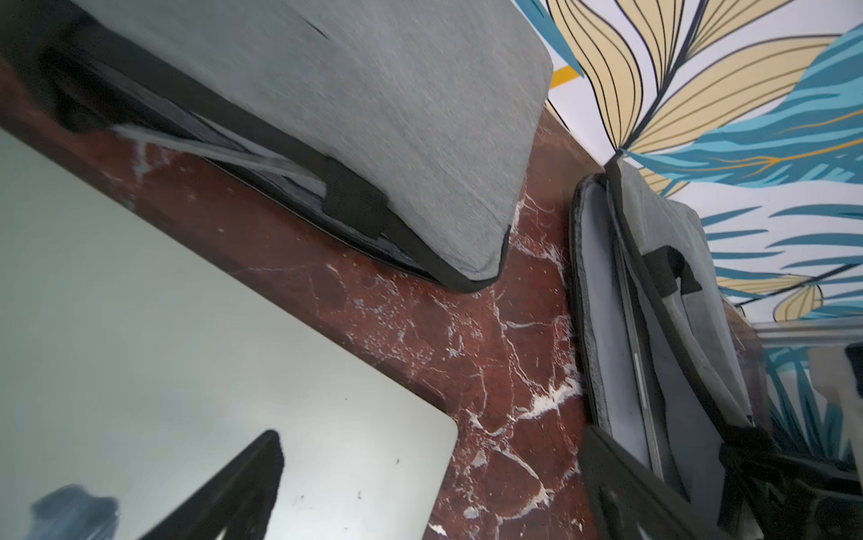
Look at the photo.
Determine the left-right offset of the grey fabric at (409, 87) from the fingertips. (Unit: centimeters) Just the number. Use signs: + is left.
1.5

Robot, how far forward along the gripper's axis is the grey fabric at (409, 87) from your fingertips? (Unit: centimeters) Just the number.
18.2

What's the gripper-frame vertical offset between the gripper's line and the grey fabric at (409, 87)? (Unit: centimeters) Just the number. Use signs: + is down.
-9.9

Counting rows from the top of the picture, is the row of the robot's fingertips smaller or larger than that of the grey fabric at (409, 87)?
larger

